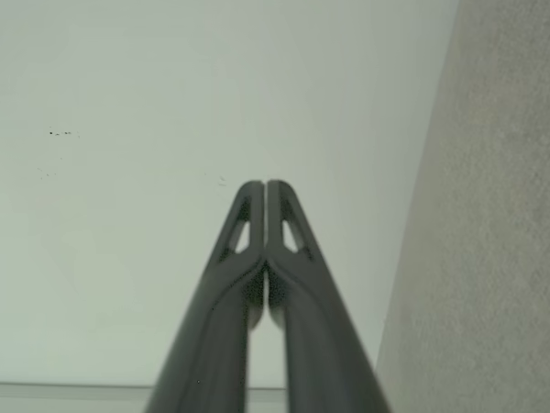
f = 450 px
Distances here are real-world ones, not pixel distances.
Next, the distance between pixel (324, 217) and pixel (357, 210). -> 6 cm
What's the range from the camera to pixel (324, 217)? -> 75 cm
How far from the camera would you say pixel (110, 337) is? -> 85 cm
